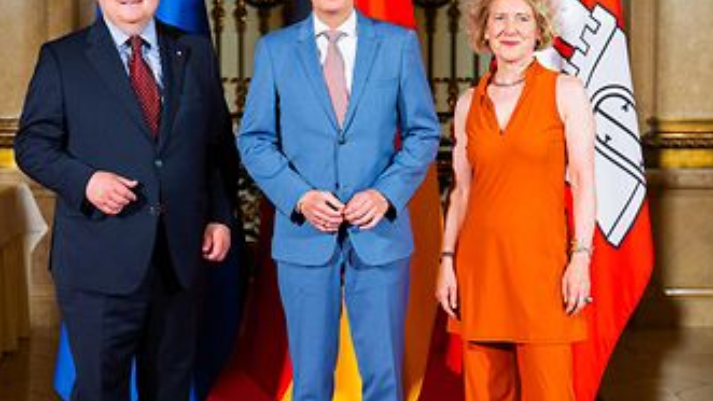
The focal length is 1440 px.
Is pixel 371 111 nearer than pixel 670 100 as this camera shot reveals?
Yes

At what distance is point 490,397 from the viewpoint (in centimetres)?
435

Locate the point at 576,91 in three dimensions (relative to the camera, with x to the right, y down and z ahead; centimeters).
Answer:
(65, -32, 423)

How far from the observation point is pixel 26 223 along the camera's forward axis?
8.81 metres

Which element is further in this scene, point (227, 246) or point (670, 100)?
point (670, 100)

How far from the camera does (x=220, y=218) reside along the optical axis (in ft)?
14.7

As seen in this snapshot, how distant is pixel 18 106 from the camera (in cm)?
912

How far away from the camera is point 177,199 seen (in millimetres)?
4322

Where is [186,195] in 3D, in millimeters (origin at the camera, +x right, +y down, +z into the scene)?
(-514, -17, 4345)

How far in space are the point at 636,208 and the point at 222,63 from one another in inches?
218

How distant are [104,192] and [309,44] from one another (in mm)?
769

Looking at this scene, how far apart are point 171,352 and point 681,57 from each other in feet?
18.3

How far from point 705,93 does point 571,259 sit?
5345 mm

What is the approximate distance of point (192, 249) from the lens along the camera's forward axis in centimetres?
438

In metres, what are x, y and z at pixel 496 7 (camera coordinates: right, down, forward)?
(0.41, -0.57, 4.21)

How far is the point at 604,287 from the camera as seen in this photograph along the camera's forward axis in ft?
16.9

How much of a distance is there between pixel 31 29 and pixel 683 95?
13.8ft

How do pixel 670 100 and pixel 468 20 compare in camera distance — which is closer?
pixel 468 20

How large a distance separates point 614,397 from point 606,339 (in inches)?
79.2

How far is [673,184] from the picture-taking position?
29.9 feet

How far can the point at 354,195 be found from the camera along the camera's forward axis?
4290 mm
